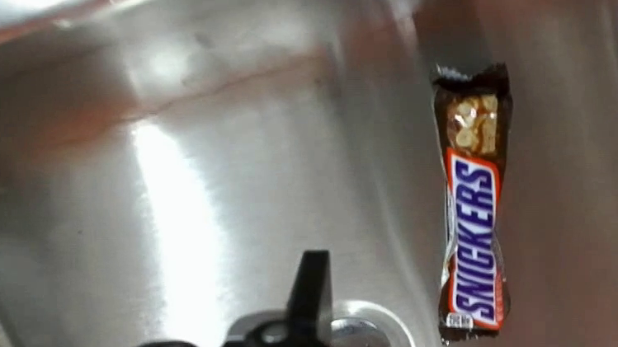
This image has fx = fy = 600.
how far away is the packet @ (475, 233) from the camera in this shot
(Unit: millimeters)
263

What is the distance between the camera and the drain @ (374, 335), in millimeters?
308

Depth reading at the surface at (245, 280), in millimeters?
309

How far does the surface at (77, 138) lie from the point of view of this shot, in millimeters?
300

Depth to the surface at (110, 79), please. (Unit: millimeters)
287

